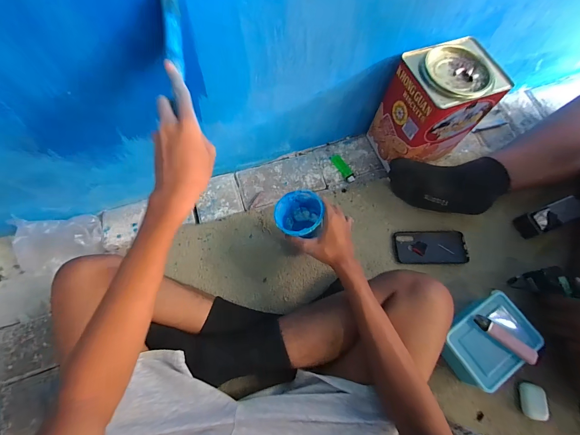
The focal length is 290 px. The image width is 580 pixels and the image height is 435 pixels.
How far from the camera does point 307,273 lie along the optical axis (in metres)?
0.643

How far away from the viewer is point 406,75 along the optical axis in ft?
1.850

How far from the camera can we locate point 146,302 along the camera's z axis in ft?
1.135

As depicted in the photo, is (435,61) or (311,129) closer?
(435,61)

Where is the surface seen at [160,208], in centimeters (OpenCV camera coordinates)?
(-15.3, -1.1, 33.8)

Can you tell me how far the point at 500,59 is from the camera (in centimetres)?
71.0

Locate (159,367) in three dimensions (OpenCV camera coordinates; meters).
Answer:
(-0.212, 0.244, 0.467)

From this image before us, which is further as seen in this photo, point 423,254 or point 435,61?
point 423,254

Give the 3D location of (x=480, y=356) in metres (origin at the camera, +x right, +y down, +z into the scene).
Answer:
(0.346, 0.251, 0.521)

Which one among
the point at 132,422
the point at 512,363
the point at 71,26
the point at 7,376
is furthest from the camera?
the point at 7,376

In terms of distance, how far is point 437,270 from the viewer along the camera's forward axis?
0.657 metres

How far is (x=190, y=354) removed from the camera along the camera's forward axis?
1.723 feet

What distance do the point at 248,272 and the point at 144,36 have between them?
0.457 metres

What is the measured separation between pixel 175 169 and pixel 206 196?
0.374 metres

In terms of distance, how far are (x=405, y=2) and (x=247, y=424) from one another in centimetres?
71.4

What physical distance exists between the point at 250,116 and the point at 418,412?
1.877 ft

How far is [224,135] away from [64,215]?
1.421ft

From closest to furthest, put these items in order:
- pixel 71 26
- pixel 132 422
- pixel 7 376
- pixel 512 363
1. pixel 71 26
2. pixel 132 422
3. pixel 512 363
4. pixel 7 376

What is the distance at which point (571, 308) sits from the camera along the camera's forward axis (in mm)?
587

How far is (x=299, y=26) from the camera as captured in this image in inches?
17.82

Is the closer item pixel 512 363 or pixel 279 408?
pixel 279 408

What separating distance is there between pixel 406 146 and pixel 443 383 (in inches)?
19.88

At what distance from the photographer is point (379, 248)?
67.6 centimetres
